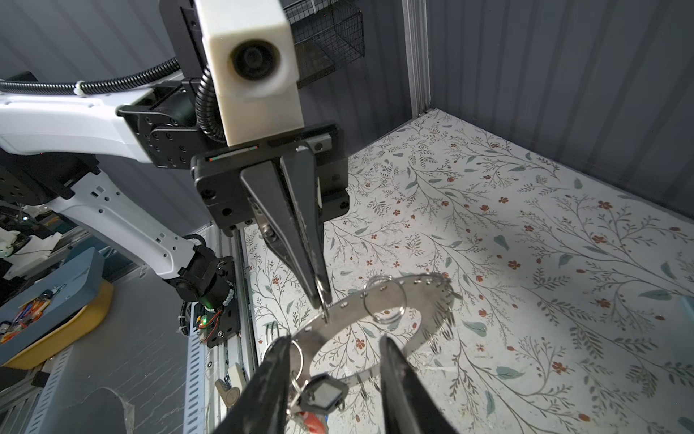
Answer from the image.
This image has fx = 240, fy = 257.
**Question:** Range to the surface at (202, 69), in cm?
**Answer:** Approx. 19 centimeters

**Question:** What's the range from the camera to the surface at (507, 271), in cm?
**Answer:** Approx. 41 centimeters

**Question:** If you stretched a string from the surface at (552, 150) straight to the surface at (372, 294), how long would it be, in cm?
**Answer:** Approx. 64 centimeters

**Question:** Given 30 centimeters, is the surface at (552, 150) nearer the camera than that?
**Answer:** No

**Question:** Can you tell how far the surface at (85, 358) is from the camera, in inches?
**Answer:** Approx. 23 inches

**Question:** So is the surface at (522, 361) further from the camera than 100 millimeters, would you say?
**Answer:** Yes

